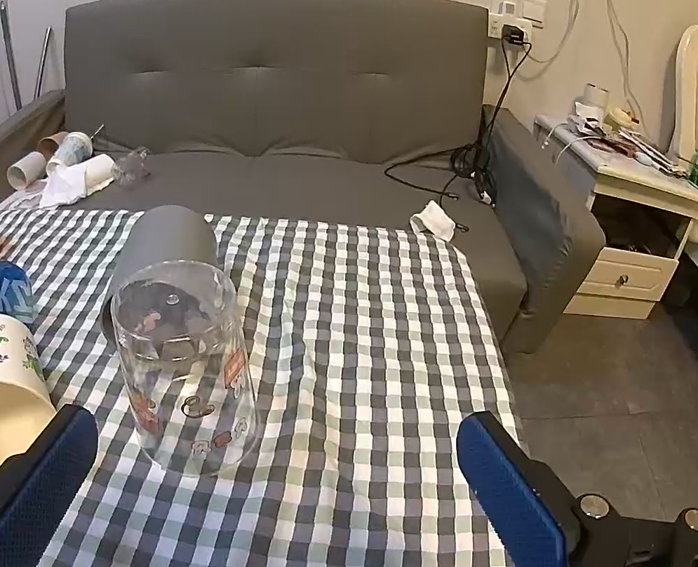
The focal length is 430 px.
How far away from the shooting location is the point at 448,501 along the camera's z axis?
0.675ft

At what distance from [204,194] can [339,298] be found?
634 mm

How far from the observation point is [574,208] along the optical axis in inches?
27.60

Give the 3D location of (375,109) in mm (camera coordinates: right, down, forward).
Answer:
(76, -429, 1013)

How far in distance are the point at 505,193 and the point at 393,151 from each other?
0.310m

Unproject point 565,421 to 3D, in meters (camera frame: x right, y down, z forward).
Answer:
(0.492, 0.298, 0.843)

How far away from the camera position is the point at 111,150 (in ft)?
3.282

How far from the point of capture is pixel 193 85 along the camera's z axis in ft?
3.174

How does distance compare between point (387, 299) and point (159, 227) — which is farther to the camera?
point (387, 299)

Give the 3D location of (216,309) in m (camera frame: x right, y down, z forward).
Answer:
(-0.054, 0.011, 0.173)

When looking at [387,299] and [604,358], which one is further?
[604,358]

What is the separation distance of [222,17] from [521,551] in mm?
1144

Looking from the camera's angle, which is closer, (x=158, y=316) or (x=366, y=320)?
(x=158, y=316)

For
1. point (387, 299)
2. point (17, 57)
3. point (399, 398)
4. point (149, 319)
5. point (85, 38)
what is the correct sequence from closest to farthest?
point (149, 319), point (399, 398), point (387, 299), point (85, 38), point (17, 57)

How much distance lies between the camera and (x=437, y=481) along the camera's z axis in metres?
0.217

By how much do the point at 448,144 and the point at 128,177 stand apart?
0.785 m

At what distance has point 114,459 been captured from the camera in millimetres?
196

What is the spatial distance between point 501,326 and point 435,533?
0.669 meters

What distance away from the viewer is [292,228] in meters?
0.393

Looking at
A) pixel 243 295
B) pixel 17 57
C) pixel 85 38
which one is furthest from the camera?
pixel 17 57

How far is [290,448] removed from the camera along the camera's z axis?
0.717 ft

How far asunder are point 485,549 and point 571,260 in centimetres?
60.9

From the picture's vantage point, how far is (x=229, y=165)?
3.214ft
